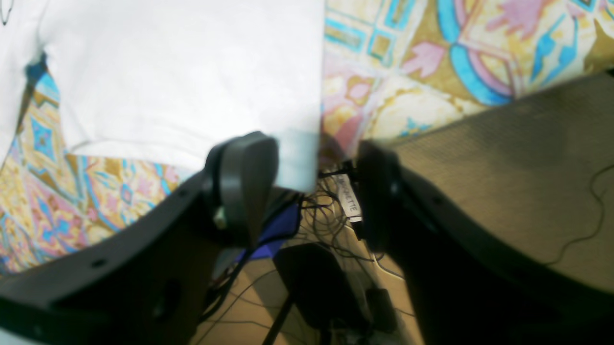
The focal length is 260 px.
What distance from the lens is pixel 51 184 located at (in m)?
0.206

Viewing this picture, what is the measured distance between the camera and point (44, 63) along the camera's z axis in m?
0.157

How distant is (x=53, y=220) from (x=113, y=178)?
11.4 centimetres

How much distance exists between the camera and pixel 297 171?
119 millimetres

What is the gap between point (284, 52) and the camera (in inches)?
4.02

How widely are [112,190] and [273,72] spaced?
0.482 feet

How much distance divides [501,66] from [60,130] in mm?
242

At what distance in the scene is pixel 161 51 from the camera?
0.122m

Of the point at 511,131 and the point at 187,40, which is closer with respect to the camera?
the point at 187,40

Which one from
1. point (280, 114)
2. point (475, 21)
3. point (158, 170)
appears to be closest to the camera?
point (475, 21)

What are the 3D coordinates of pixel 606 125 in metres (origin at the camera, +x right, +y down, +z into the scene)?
(0.706, -0.113, 0.607)

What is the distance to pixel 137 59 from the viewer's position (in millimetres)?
128

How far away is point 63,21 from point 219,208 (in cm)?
14.8

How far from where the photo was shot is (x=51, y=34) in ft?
0.468

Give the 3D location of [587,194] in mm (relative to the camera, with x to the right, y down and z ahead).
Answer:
(722, 55, 666)

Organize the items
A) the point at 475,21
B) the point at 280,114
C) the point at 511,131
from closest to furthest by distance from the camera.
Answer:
the point at 475,21
the point at 280,114
the point at 511,131

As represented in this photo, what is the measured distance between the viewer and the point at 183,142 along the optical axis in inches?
5.35

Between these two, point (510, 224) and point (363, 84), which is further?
point (510, 224)

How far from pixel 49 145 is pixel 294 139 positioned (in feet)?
0.642

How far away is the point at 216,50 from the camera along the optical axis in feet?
0.366

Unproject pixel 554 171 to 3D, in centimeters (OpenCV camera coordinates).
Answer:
(63.9, -0.4, 67.1)

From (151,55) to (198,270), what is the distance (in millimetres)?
106

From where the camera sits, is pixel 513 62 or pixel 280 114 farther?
pixel 280 114
